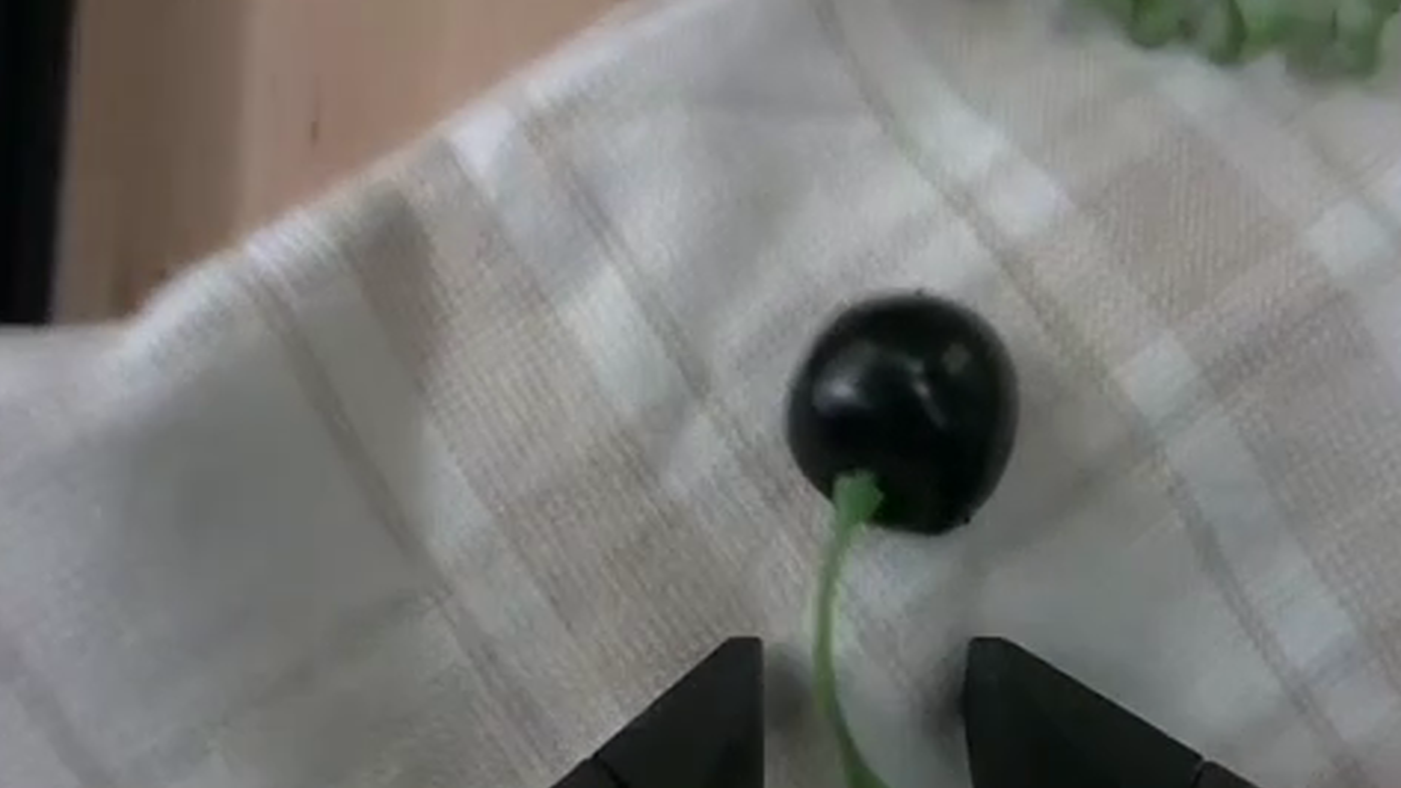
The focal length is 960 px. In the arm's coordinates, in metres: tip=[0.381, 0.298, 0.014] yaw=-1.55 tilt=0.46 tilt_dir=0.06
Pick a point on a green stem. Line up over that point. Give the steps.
Green stem: pixel (827, 650)
Where the gripper would land: (882, 687)
Offset right in the image ≈ -0.006 m
Offset up in the image ≈ 0.005 m
Image right, in the arm's axes = (cos(yaw), sin(yaw)) = (cos(-1.55), sin(-1.55)) = (0.021, -1.000)
Image up, in the arm's axes = (-sin(yaw), cos(yaw)) = (1.000, 0.021)
Move = offset right × image right + offset up × image up = -0.006 × (0.021, -1.000) + 0.005 × (1.000, 0.021) = (0.005, 0.006) m
Target = tip + move = (0.381, 0.298) + (0.005, 0.006) = (0.386, 0.304) m
Length of the move = √(0.005² + 0.006²) = 0.008 m
Already lined up (within 0.02 m)? 0.008 < 0.02, so yes
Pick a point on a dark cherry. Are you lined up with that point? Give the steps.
Dark cherry: pixel (898, 410)
Where the gripper would land: (882, 687)
Offset right in the image ≈ 0.001 m
Offset up in the image ≈ 0.028 m
Image right, in the arm's axes = (cos(yaw), sin(yaw)) = (cos(-1.55), sin(-1.55)) = (0.021, -1.000)
Image up, in the arm's axes = (-sin(yaw), cos(yaw)) = (1.000, 0.021)
Move = offset right × image right + offset up × image up = 0.001 × (0.021, -1.000) + 0.028 × (1.000, 0.021) = (0.028, 0.000) m
Target = tip + move = (0.381, 0.298) + (0.028, 0.000) = (0.409, 0.298) m
Length of the move = √(0.028² + 0.000²) = 0.028 m
Lined up (within 0.02 m)? 0.028 ≥ 0.02, so no
